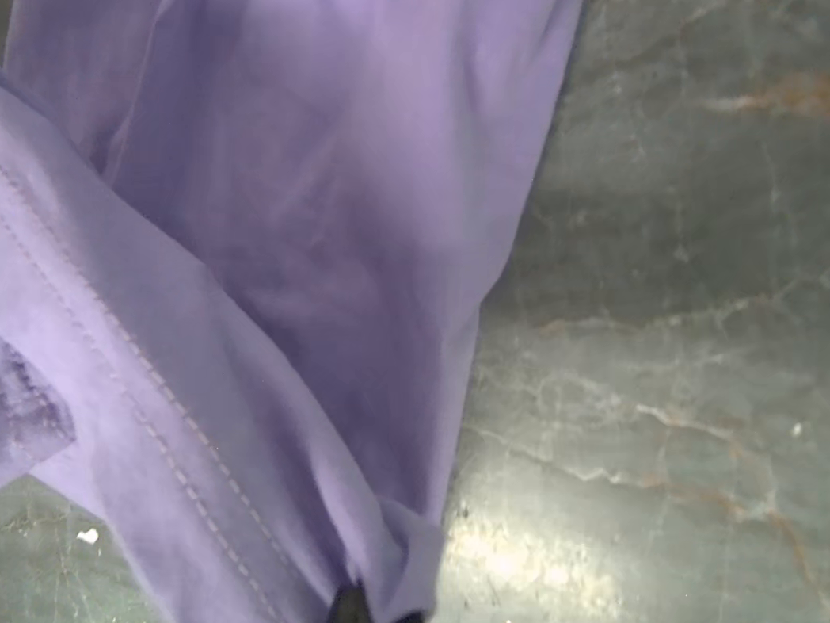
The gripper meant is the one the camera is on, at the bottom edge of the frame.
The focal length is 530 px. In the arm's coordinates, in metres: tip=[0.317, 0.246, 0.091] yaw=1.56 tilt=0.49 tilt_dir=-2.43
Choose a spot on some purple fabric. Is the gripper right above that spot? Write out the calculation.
Purple fabric: pixel (284, 158)
Spot straight below the gripper: (455, 458)
Gap right in the picture ≈ -0.053 m
Gap up in the picture ≈ 0.086 m
Picture right, in the arm's axes = (cos(yaw), sin(yaw)) = (cos(1.56), sin(1.56)) = (0.011, 1.000)
Picture up, in the arm's axes = (-sin(yaw), cos(yaw)) = (-1.000, 0.011)
Move = gap right × picture right + gap up × picture up = -0.053 × (0.011, 1.000) + 0.086 × (-1.000, 0.011) = (-0.087, -0.052) m
New position = tip + move = (0.317, 0.246) + (-0.087, -0.052) = (0.230, 0.194) m
Length of the move = √((-0.087)² + (-0.052)²) = 0.101 m
Lined up (within 0.02 m)? 0.101 ≥ 0.02, so no
